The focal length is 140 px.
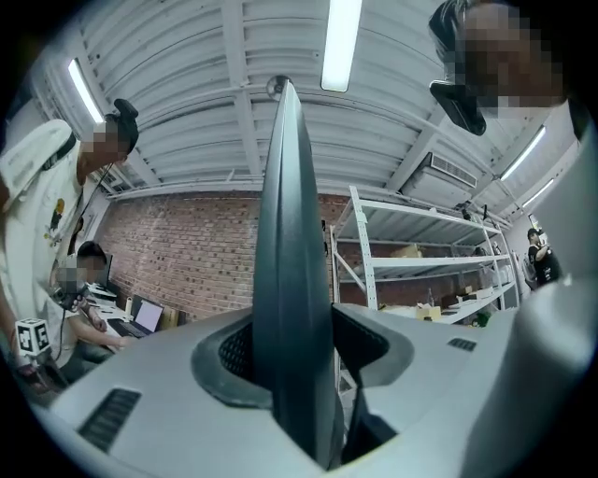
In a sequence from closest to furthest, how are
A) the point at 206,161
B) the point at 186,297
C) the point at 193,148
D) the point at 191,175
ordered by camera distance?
the point at 186,297
the point at 193,148
the point at 206,161
the point at 191,175

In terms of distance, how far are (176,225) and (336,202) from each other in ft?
6.822

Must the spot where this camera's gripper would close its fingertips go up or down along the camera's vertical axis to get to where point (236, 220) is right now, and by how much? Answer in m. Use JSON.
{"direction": "up", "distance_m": 0.245}

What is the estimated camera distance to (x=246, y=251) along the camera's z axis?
1.380 m

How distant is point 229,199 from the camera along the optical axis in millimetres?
1654

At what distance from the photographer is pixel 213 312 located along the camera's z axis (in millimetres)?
1097

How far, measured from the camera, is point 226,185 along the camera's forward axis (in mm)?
1622

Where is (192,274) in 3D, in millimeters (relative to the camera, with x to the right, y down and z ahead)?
(-1108, 381, 1231)

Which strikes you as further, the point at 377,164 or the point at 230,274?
the point at 377,164

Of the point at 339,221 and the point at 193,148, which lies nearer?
the point at 339,221

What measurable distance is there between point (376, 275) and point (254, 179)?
1.753 meters

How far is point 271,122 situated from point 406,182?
1.946 meters

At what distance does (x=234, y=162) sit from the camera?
1.723m

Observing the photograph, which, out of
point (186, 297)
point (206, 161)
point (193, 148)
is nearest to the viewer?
point (186, 297)

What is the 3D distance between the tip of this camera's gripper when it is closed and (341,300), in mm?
1284

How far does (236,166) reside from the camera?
5.830 ft

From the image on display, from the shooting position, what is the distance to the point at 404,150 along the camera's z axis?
4.564 feet

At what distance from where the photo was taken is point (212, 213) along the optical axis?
1.554 meters

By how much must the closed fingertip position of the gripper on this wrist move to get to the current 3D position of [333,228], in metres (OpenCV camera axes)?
(0.346, -0.149, 1.317)

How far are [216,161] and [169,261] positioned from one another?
1.451 m

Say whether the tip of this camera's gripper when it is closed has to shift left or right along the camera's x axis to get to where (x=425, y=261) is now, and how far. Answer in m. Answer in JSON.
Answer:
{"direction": "right", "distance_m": 0.829}

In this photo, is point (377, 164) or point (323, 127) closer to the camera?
point (323, 127)

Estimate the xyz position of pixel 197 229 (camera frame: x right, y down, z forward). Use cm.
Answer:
(-119.6, -9.8, 145.3)

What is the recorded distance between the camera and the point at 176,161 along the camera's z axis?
1.557 metres

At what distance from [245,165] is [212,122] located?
2.308ft

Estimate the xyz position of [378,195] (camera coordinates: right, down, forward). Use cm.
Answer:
(109.9, -57.7, 174.1)

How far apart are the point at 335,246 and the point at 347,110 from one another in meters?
1.415
